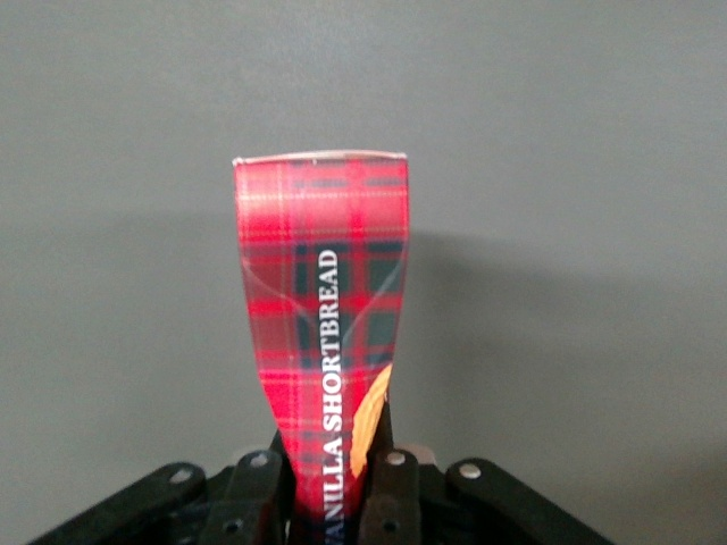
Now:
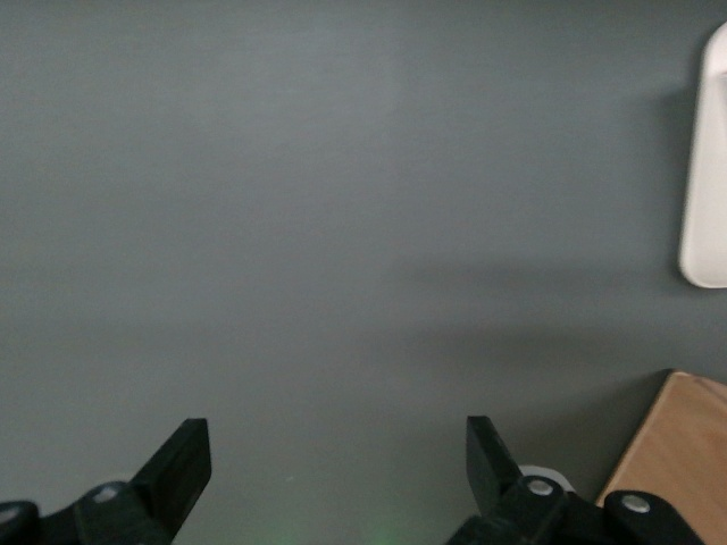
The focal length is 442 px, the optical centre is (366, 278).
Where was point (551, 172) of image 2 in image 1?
out of view
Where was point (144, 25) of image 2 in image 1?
out of view
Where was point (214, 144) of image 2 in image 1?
[261, 28]
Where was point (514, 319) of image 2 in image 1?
[658, 327]
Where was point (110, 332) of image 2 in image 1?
[73, 301]
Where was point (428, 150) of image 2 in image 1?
[585, 71]
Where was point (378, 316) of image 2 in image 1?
[472, 308]
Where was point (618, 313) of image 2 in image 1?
out of view
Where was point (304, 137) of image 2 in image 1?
[404, 32]
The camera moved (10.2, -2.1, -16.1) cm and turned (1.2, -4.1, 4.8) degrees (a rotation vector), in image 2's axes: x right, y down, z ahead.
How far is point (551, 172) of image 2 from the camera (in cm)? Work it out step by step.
In image 1: out of view, so can't triangulate
Depth ≈ 46.4 cm
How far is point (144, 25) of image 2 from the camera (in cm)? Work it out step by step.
In image 1: out of view, so can't triangulate
Depth ≈ 46.6 cm
